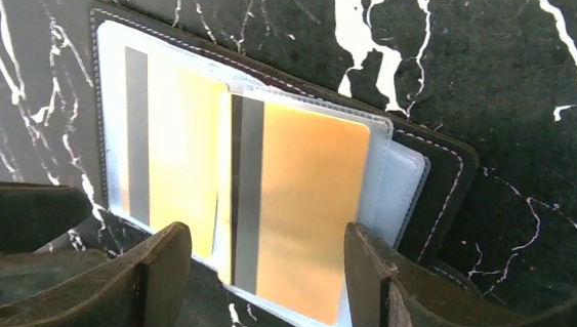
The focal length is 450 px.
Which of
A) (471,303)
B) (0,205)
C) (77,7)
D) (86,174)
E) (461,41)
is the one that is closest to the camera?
(471,303)

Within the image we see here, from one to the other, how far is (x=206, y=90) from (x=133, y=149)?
0.180ft

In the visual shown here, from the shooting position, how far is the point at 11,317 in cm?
6.9

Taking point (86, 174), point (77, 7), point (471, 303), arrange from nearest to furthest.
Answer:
point (471, 303)
point (77, 7)
point (86, 174)

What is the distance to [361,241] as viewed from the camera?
0.392ft

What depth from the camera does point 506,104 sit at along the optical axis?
0.383 ft

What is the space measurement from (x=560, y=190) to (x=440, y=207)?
3.3 cm

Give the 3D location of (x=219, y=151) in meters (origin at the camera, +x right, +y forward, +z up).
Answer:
(-0.026, 0.165, 0.004)

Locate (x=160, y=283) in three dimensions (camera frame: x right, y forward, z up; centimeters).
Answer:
(-3.3, 11.2, -3.0)

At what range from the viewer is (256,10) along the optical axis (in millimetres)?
146

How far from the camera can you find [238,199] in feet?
0.550

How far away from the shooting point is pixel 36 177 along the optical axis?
0.903 ft

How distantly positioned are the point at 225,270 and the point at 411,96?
0.105 metres

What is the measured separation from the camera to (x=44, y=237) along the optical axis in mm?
185

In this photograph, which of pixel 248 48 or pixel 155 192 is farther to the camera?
pixel 155 192

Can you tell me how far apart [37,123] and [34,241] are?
0.092m

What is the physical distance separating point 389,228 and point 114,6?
0.136m

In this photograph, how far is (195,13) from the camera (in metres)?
0.160

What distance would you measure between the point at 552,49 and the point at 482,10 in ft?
0.063

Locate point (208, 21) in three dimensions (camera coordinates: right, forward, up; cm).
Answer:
(-2.8, 15.8, 5.0)

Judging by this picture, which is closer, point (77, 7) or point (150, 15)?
point (150, 15)

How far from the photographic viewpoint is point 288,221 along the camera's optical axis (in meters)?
0.161

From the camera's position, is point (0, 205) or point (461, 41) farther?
point (0, 205)
